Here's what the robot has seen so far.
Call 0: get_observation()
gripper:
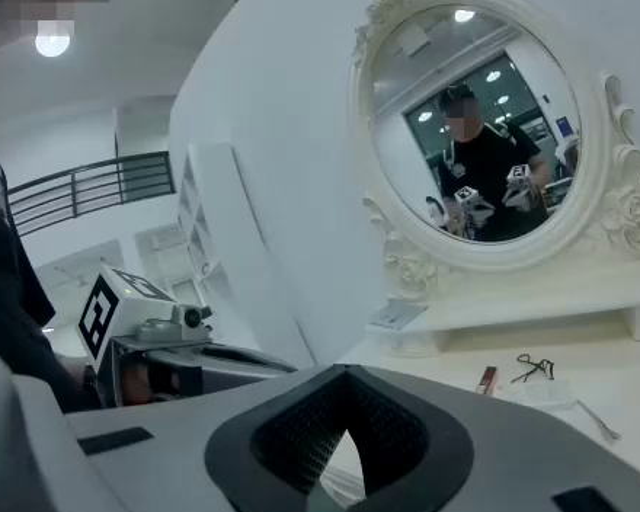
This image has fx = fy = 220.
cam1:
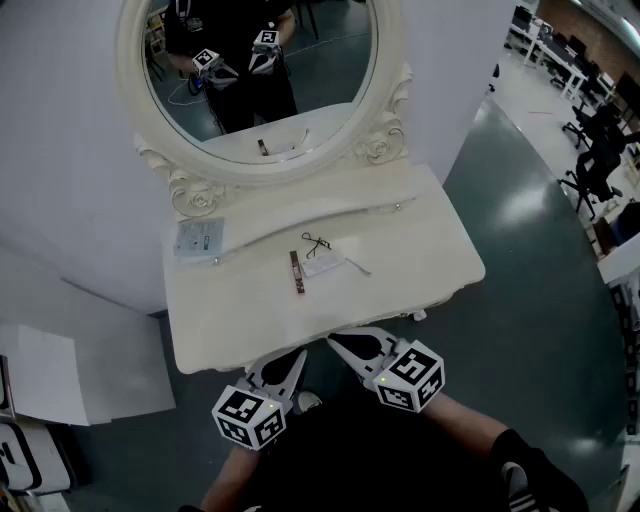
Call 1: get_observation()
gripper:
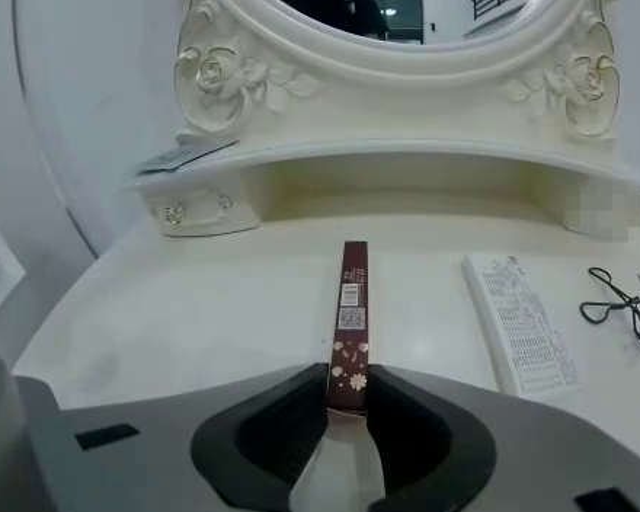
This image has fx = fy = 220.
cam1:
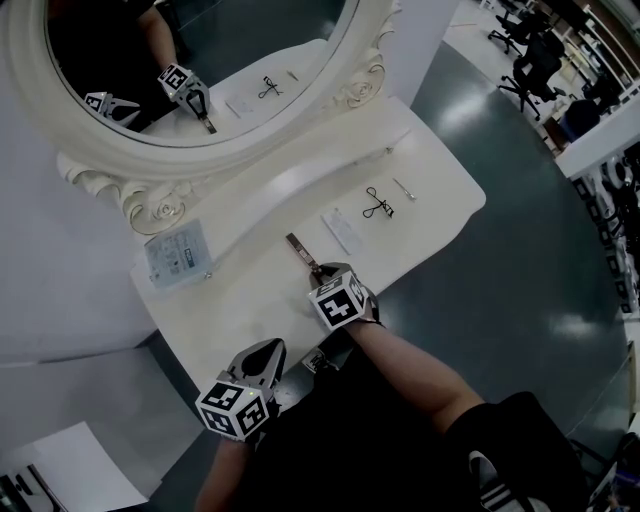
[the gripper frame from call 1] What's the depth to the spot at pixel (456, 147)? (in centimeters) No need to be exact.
16 centimeters
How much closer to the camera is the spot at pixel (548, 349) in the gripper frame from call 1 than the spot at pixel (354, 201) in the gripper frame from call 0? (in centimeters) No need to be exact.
58 centimeters
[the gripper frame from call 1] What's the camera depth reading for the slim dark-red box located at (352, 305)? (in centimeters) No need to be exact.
13 centimeters
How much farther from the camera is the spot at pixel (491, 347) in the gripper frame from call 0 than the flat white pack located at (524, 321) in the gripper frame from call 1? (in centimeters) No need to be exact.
25 centimeters
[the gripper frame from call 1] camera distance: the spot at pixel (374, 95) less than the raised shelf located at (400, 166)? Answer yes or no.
Yes
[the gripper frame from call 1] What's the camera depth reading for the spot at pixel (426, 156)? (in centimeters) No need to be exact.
26 centimeters
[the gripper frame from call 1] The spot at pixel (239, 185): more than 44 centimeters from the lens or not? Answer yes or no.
No
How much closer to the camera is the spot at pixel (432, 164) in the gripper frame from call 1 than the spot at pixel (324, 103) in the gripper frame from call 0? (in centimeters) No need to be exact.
39 centimeters
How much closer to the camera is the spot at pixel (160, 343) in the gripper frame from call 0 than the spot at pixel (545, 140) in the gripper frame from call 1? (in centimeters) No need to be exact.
5 centimeters
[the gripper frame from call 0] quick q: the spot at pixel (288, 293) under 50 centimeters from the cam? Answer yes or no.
No
